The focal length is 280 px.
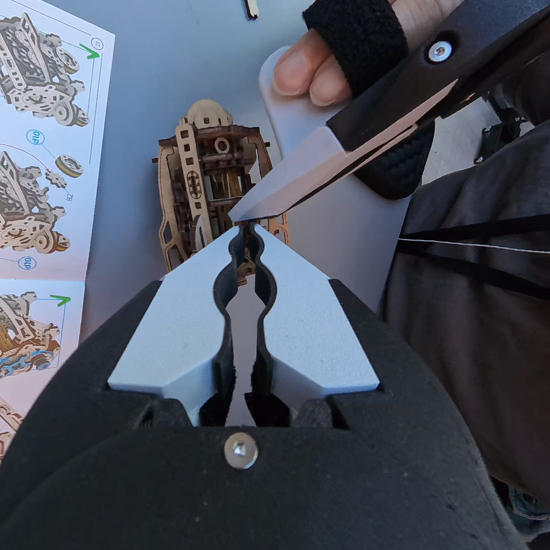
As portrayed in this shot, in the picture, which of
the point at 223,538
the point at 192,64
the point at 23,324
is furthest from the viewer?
the point at 192,64

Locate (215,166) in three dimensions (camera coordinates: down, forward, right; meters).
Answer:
(-0.055, 0.137, -0.030)

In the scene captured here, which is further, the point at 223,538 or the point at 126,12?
the point at 126,12

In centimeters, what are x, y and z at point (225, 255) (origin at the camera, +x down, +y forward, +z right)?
(-0.8, 10.7, -1.9)

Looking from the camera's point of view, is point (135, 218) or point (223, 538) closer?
point (223, 538)

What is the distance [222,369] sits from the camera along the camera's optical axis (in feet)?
0.246

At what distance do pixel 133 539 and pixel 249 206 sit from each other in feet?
0.374

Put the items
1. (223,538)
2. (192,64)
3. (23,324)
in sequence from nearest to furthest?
(223,538)
(23,324)
(192,64)

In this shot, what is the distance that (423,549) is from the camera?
4.5 cm

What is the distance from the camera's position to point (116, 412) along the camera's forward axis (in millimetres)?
60

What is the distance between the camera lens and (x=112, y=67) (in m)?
0.155

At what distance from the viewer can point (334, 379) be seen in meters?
0.069

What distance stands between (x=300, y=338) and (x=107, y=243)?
152 mm

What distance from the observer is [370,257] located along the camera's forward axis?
1.107ft

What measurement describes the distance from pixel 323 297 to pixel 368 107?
67 mm

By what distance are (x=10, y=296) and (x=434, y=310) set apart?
0.360 metres

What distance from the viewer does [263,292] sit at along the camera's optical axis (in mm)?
109

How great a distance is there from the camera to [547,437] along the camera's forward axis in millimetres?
258

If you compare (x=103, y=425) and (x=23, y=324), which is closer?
(x=103, y=425)

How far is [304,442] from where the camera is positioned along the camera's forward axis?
0.179ft

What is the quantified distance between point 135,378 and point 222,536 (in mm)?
36

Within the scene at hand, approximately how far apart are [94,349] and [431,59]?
0.127 metres

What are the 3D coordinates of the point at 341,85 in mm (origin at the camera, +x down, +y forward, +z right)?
(-71, 103, 24)
